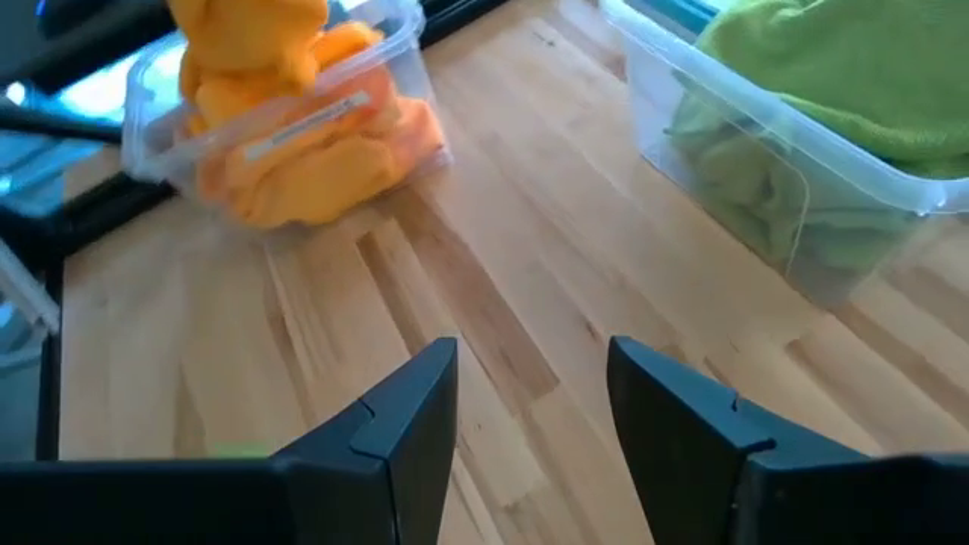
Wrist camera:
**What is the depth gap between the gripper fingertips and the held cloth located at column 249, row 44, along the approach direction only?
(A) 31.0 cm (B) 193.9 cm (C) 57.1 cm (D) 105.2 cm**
A

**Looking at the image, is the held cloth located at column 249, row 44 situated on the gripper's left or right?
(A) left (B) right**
A

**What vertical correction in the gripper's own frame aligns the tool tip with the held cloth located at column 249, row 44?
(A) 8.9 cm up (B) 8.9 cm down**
A

